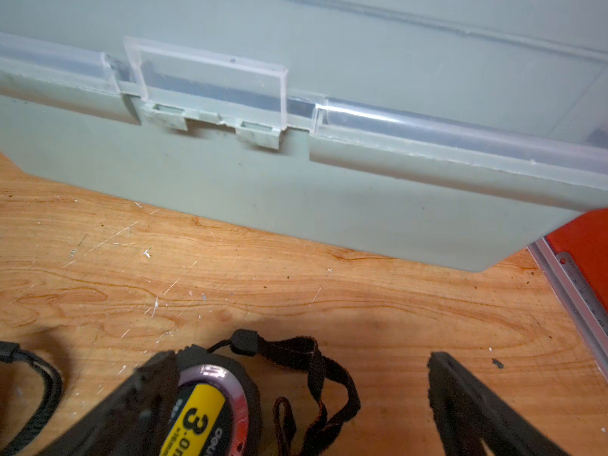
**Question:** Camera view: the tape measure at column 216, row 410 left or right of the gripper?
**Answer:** left

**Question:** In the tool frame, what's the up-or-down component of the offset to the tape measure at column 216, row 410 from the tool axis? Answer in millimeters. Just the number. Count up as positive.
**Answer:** -33

